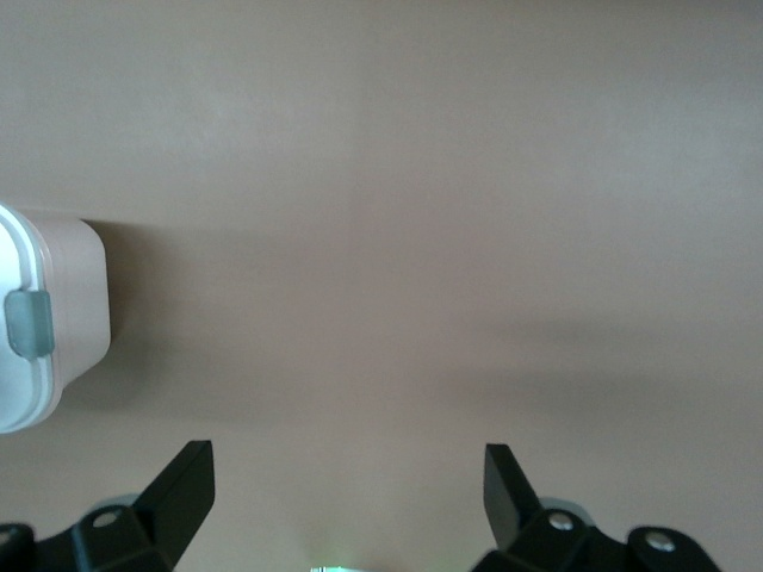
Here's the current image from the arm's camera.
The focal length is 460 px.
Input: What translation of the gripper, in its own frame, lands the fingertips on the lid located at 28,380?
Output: 30.4cm left, then 5.1cm down, then 24.1cm forward
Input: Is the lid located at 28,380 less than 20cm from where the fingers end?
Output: nope
